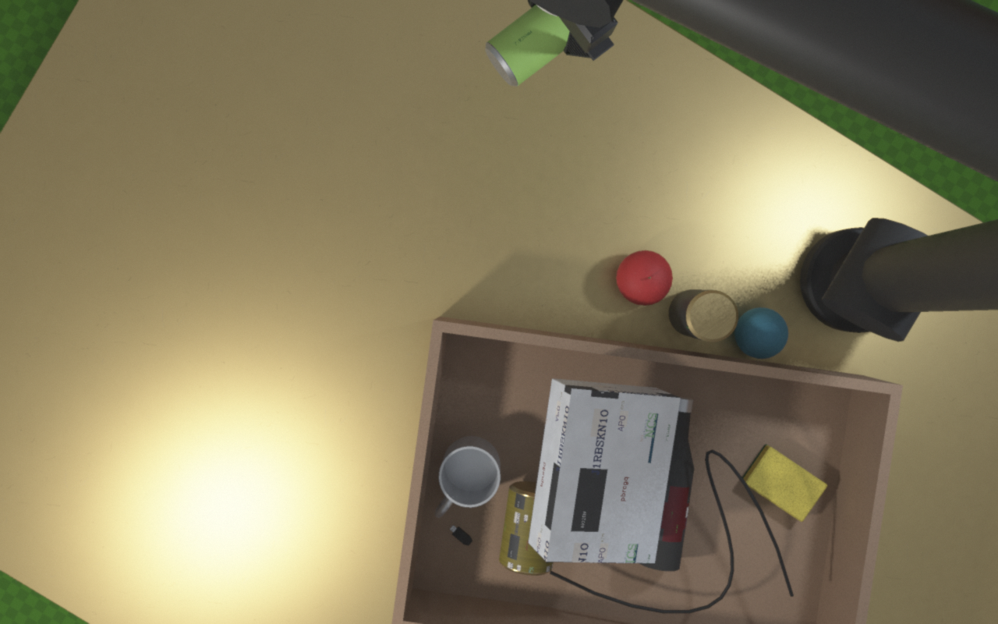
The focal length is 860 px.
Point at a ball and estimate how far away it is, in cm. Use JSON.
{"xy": [761, 333], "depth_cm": 113.1}
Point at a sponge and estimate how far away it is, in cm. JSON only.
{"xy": [783, 483], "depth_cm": 117.9}
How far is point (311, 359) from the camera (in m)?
1.202
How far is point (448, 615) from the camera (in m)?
1.130
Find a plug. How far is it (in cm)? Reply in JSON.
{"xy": [461, 535], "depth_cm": 120.2}
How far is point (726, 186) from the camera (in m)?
1.194
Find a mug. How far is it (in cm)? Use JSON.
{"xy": [468, 473], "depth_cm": 120.0}
